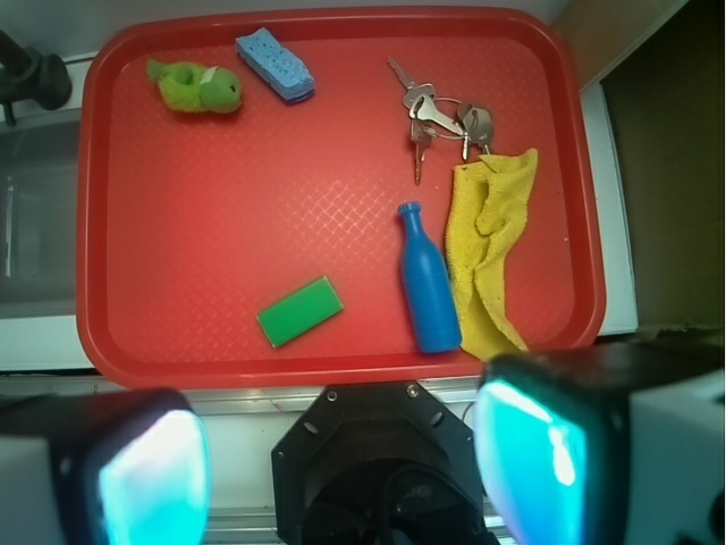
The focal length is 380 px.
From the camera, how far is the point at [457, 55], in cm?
Its depth is about 31.9 cm.
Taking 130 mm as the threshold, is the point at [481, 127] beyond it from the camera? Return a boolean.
True
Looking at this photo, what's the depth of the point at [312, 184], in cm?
Approximately 30.9 cm.
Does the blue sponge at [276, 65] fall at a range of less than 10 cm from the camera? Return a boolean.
False
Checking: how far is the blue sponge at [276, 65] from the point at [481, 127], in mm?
About 177 mm.
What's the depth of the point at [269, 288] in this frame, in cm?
About 30.1 cm from the camera.
